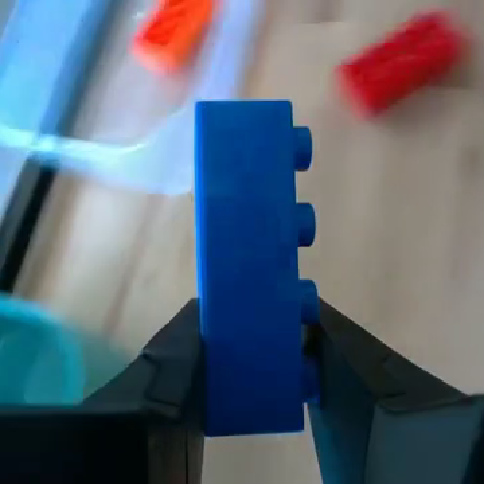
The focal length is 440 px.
I'd like the distance from the camera to the orange block at x=172, y=31.
A: 7.8 in B: 12.2 in C: 19.0 in
-> B
teleop here, will the red block at x=417, y=54 fit between the pads at 3 in open?
A: Yes B: No
-> A
The red block at x=417, y=54 and the blue block at x=253, y=149: which of them is farther from the lens?
A: the red block B: the blue block
-> A
How broad is the blue block at x=253, y=149, in inches?
-> 0.8 in.
Distance, the orange block at x=172, y=31 to the blue block at x=253, y=149?
A: 5.0 in B: 10.4 in C: 7.2 in D: 3.4 in
-> B
